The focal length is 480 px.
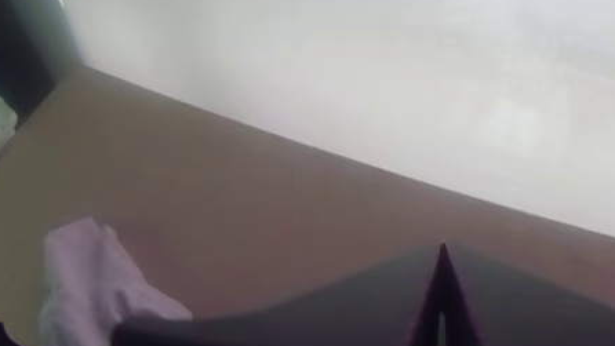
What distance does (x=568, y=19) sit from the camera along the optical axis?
43.9 cm

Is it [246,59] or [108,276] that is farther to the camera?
[246,59]

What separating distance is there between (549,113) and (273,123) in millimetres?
530

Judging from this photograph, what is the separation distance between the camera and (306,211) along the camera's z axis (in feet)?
1.73

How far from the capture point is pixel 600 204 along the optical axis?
0.60 metres

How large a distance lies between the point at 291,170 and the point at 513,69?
11.77 inches

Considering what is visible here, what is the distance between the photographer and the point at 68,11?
3.543 ft

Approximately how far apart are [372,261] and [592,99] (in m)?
0.33

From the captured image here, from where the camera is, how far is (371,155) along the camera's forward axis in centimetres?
82.6

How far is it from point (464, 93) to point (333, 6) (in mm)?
218

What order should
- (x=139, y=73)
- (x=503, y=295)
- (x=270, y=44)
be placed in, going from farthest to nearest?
(x=139, y=73)
(x=270, y=44)
(x=503, y=295)

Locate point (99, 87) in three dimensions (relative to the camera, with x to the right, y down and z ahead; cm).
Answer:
(-37.4, -13.6, 77.1)

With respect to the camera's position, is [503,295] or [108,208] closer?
[503,295]

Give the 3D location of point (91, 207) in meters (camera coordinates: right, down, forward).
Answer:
(-0.302, 0.051, 0.605)

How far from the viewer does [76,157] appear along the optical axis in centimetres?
67.3

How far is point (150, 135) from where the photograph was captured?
66.1 cm

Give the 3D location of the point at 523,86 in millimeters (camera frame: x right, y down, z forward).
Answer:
(267, -109, 541)

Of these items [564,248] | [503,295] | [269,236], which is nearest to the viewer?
[503,295]

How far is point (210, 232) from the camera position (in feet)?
1.77

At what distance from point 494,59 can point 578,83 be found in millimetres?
110

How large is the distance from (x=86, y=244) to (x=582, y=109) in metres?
0.64

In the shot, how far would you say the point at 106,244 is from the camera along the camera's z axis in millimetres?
521

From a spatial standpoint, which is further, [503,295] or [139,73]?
[139,73]
